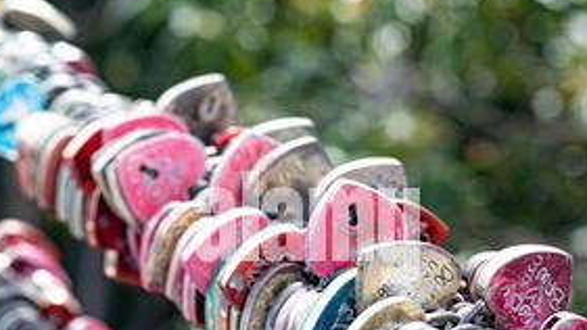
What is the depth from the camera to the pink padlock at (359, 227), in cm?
159.8
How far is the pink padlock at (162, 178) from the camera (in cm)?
175.1
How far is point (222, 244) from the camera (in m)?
1.661
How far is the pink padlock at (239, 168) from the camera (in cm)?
172.6
